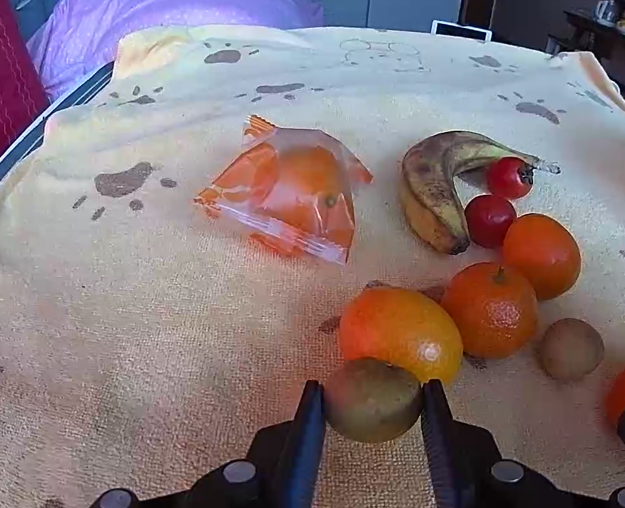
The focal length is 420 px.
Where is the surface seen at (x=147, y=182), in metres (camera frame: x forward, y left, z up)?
(0.254, 0.107, 0.046)

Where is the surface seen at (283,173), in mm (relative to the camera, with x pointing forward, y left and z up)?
(180, 13, 35)

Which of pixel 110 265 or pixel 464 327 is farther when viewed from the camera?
pixel 110 265

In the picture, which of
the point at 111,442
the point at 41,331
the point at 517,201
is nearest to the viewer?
the point at 111,442

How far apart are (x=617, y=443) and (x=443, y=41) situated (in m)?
0.54

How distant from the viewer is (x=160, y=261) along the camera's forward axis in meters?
0.20

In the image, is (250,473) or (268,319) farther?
(268,319)

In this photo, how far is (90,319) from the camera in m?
0.17

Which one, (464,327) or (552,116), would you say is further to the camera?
(552,116)

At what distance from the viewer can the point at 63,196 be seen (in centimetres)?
24.8

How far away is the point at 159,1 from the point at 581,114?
1.06m

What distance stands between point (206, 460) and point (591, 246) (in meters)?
0.24

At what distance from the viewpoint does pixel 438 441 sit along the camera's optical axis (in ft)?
0.29

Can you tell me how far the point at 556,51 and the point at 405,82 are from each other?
11.435 feet

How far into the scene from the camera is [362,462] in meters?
0.13

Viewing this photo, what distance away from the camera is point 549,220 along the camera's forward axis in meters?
0.18

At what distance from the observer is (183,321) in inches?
6.86

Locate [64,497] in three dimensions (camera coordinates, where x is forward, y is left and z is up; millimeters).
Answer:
(110, 92, -81)

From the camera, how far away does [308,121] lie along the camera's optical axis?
298mm

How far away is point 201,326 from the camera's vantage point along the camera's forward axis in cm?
17.2

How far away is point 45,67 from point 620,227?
1.42 m

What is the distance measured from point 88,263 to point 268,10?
3.467 feet

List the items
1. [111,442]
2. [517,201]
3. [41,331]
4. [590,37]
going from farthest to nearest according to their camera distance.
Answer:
[590,37], [517,201], [41,331], [111,442]
